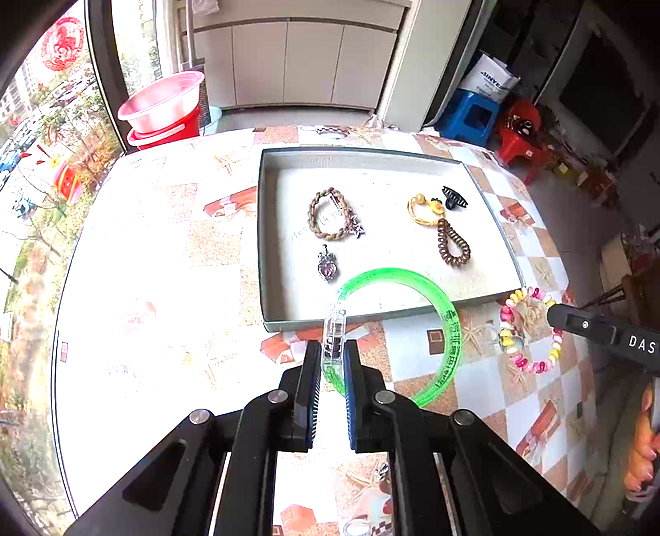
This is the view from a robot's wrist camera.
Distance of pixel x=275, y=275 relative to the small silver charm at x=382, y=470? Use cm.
They're about 20.6 centimetres apart.
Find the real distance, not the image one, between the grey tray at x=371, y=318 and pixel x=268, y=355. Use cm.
Straight line: 9.4 centimetres.
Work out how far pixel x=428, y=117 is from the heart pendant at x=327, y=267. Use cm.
Estimated: 155.2 centimetres.
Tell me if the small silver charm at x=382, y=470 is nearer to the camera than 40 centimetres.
Yes.
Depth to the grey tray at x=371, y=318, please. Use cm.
Depth: 21.0 centimetres.
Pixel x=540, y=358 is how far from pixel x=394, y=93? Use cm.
I'd say 144.9 centimetres.
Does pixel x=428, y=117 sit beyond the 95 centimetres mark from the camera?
Yes.
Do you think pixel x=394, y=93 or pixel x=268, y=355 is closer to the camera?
Pretty sure it's pixel x=268, y=355.
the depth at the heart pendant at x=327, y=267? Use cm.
Its depth is about 24.0 centimetres.
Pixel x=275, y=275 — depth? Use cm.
The depth is 23.6 centimetres.
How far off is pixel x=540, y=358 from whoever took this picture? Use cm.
Approximately 24.0 centimetres.
